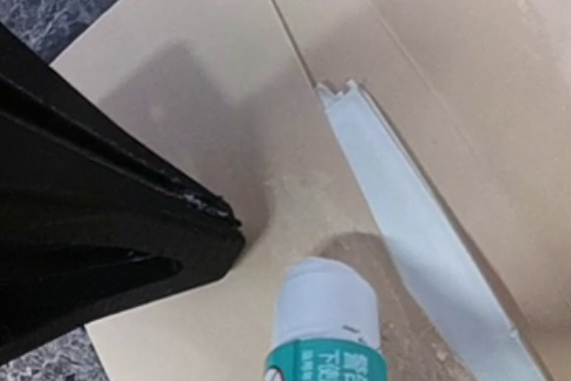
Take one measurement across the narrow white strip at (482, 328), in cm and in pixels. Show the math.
Actual size ≈ 1.3 cm
Opposite edges: (452, 347), (506, 314)
Size in pixels = √((506 - 452)² + (347 - 314)²) = 63 px
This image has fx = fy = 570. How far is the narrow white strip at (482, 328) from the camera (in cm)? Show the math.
Depth = focal length × actual size / size in pixels = 570 × 1.3 / 63 = 11.8 cm
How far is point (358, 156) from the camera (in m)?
0.125
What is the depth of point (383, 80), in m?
0.125
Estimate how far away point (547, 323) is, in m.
0.109
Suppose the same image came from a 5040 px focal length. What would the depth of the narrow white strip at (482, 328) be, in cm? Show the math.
Depth = focal length × actual size / size in pixels = 5040 × 1.3 / 63 = 104.0 cm
